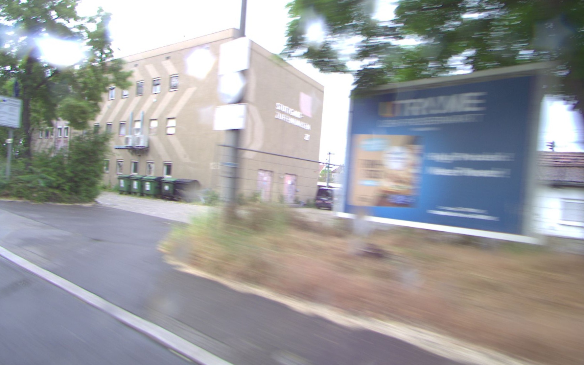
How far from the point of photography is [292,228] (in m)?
6.55

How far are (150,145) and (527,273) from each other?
2544 cm

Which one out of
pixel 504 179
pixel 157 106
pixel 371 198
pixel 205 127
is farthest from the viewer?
pixel 157 106

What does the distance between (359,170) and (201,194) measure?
1634cm

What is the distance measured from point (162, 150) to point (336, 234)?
65.9ft

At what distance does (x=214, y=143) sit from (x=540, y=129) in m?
18.5

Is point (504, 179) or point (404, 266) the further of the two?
point (504, 179)

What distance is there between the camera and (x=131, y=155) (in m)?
26.8

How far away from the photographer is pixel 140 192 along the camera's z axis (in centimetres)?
2315

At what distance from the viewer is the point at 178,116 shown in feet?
77.8

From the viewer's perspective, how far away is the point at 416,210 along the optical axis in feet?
21.4

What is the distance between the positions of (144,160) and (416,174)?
23.7 metres

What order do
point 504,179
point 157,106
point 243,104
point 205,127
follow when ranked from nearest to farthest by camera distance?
point 504,179
point 243,104
point 205,127
point 157,106

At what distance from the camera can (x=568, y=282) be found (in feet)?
12.9

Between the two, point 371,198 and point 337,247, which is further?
point 371,198

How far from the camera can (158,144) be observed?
2495 centimetres

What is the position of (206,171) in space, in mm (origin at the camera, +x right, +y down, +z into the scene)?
(-5536, -686, 21808)

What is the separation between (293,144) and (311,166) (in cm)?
338

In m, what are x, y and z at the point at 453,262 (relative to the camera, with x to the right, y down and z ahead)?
(2.48, 1.18, 5.04)

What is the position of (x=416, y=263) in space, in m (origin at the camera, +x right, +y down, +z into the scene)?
(1.93, 1.20, 5.09)

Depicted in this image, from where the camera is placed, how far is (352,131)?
759 centimetres

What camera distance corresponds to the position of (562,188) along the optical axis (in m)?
15.4

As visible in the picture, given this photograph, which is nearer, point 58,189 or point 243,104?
point 243,104
